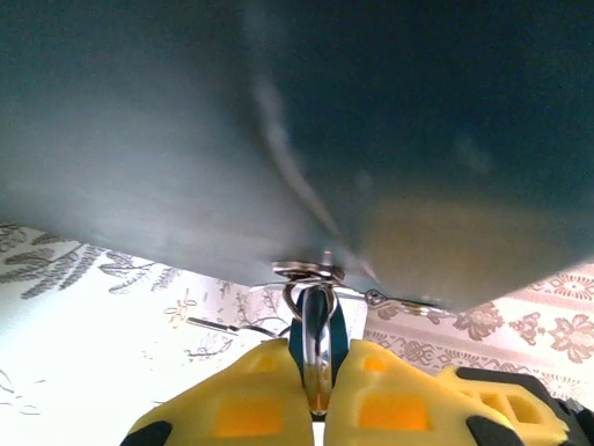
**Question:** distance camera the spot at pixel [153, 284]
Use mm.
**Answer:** About 135 millimeters

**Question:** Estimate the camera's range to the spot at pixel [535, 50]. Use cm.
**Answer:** About 3.6 centimeters

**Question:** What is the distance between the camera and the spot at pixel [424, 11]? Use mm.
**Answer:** About 34 millimeters

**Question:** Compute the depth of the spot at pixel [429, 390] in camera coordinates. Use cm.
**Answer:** About 7.1 centimeters

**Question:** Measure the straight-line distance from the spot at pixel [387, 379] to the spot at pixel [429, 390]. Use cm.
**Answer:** About 0.7 centimeters

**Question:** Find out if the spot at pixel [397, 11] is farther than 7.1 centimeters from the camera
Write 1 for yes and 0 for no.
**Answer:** 0

